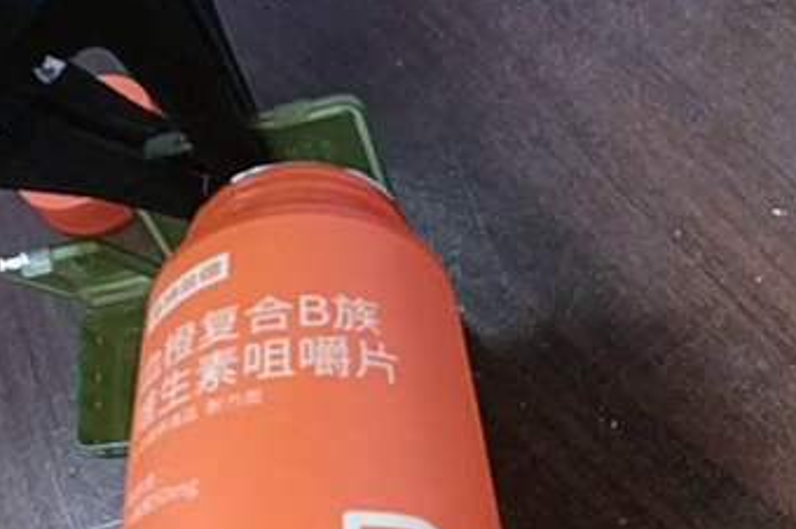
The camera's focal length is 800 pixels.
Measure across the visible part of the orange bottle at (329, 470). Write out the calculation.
Physical span ≈ 4.5 cm
Edges: (129, 470), (488, 470)
Span in the image = 488 - 129 = 359 px
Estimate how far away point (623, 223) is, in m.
0.193
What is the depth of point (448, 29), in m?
0.244
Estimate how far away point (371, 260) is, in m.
0.110
